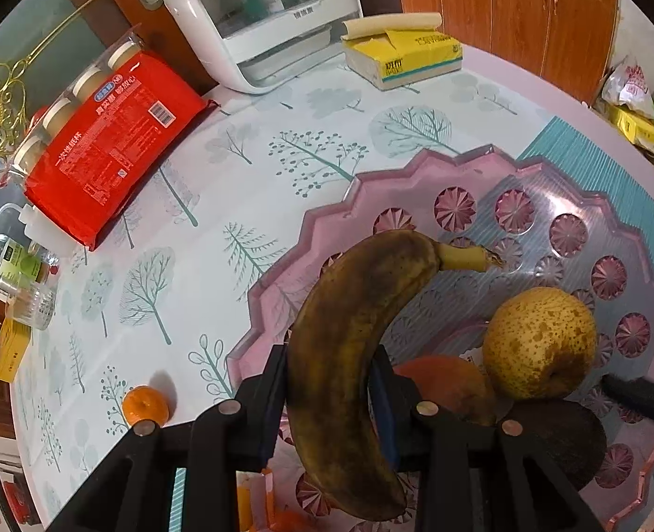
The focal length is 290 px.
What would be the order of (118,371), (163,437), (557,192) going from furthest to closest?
(118,371) > (557,192) > (163,437)

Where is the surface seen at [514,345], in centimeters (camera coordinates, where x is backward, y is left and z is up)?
(-11.6, -9.2, -3.7)

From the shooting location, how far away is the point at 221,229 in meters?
0.266

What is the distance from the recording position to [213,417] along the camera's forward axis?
69 mm

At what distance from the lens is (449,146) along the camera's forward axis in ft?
0.804

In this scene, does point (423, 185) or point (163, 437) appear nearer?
point (163, 437)

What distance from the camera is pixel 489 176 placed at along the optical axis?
0.155m

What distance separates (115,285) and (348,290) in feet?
1.040

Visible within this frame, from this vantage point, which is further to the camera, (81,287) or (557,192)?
(81,287)

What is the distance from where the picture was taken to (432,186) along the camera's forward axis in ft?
0.538

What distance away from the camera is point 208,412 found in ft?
0.234

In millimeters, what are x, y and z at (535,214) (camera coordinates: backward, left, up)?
(-150, -136, 36)

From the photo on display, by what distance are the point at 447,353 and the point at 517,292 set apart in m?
0.065

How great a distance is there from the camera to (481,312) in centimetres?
17.1

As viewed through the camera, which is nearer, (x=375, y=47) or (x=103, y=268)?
(x=375, y=47)

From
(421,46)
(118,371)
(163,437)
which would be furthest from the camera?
(421,46)

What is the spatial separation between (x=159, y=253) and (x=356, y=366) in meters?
0.270

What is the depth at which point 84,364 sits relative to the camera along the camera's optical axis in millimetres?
245

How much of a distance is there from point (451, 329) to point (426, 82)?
0.309 m

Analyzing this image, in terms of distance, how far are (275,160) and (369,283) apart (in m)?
0.229

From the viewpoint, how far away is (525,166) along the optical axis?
0.143 m

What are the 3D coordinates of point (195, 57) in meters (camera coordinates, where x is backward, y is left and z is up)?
(-0.367, 0.225, 0.368)
